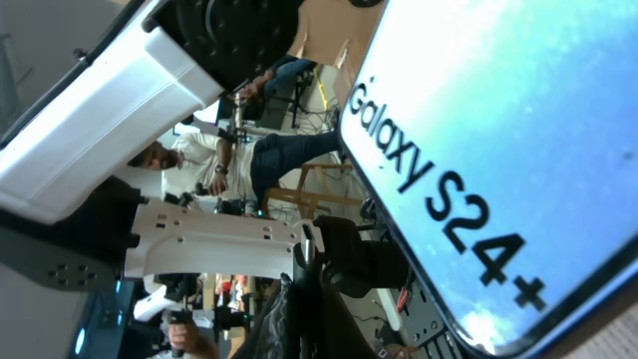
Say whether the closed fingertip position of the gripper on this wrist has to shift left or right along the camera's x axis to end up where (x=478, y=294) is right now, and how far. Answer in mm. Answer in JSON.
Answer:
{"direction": "right", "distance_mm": 24}

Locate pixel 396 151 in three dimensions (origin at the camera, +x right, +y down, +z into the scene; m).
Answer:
(0.018, -0.006, 0.072)

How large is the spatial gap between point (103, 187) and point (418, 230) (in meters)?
0.327

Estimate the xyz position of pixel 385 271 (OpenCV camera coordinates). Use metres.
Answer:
(0.089, 0.121, 0.416)

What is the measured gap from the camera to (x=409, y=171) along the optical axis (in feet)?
0.217

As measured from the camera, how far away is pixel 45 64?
290.0 centimetres

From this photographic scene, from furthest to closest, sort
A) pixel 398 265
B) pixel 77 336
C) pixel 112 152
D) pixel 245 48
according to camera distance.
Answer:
pixel 77 336
pixel 398 265
pixel 112 152
pixel 245 48

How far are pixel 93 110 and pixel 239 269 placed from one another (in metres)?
0.212

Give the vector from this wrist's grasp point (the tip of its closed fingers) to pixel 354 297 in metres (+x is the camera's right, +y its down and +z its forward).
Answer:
(0.051, 0.123, 0.330)

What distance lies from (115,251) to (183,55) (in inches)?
8.11

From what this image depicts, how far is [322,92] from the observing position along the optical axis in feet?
10.583

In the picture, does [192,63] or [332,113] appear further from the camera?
[332,113]

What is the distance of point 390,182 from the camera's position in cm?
7.1

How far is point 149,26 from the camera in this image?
0.664ft

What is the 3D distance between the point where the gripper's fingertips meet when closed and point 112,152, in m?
0.224

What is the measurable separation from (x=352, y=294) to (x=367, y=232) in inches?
4.10

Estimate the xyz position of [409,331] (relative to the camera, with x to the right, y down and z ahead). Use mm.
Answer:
(122, 202, 421)

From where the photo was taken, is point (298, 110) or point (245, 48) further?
point (298, 110)

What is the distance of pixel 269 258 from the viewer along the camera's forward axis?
0.363 m

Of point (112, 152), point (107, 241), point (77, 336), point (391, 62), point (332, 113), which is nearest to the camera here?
point (391, 62)

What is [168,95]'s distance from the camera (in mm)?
223

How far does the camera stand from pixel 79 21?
2883 millimetres

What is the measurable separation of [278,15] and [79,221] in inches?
10.02

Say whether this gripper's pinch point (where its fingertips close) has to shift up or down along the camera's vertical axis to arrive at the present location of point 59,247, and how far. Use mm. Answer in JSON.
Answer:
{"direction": "down", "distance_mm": 26}

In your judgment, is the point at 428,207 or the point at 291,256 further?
the point at 291,256

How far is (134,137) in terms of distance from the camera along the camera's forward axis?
0.240 meters

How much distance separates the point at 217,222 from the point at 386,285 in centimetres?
23.2
